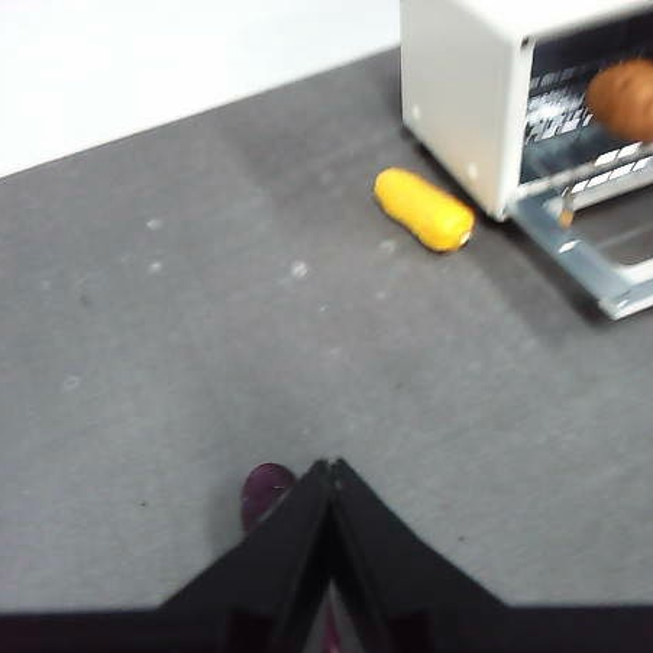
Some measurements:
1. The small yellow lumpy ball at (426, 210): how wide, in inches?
Roughly 1.9 in.
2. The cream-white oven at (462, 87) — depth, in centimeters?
It's 57.7 cm away.
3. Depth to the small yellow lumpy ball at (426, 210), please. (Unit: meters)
About 0.613 m.
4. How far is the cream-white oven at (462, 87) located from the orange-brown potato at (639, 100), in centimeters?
Roughly 14.3 cm.
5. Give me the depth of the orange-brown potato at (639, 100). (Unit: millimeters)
That's 534 mm.
